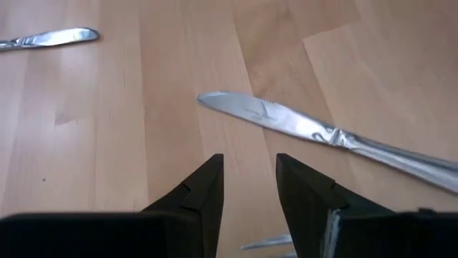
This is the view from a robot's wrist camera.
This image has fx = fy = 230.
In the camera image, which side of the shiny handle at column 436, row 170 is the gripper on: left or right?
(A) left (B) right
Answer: A
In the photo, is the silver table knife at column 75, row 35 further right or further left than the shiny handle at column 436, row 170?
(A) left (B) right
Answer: A
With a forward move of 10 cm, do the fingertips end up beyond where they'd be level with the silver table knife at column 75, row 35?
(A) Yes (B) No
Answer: B
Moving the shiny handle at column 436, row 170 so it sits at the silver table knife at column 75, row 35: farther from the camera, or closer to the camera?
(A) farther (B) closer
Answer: A
